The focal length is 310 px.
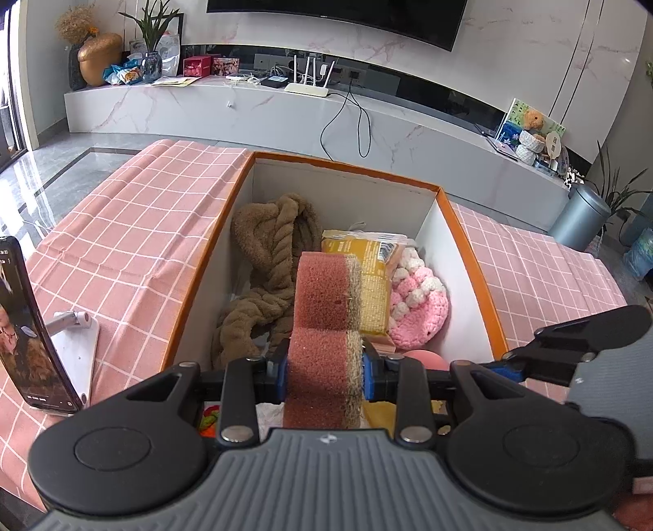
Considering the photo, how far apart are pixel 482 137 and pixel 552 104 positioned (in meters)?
0.516

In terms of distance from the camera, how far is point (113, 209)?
36.0 cm

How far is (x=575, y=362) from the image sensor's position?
0.105m

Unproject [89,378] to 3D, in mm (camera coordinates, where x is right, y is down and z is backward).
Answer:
(-216, 96, -202)

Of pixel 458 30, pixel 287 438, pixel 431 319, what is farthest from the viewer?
pixel 458 30

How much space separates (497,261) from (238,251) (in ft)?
1.309

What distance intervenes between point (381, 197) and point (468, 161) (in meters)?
1.226

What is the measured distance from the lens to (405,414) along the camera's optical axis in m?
0.067

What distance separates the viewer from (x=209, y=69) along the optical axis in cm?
131.1

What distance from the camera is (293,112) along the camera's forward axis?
125.9cm

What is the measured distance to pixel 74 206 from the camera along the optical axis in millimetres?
925

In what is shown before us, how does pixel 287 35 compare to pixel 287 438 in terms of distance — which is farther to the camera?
pixel 287 35

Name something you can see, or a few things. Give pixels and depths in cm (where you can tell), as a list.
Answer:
- yellow packet [367,262]
- brown rope plush [269,262]
- stand [76,354]: 21.1 cm
- pink sponge [325,319]: 13.3 cm
- pink checked tablecloth [123,245]: 32.0 cm
- orange-rimmed white box [347,168]: 31.0 cm

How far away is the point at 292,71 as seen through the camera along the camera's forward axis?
4.215 feet

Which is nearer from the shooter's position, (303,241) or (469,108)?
(303,241)

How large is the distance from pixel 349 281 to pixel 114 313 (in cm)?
26.4

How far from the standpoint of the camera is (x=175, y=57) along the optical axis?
123.1 centimetres

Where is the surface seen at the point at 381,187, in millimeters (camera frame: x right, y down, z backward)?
(59, -93, -322)
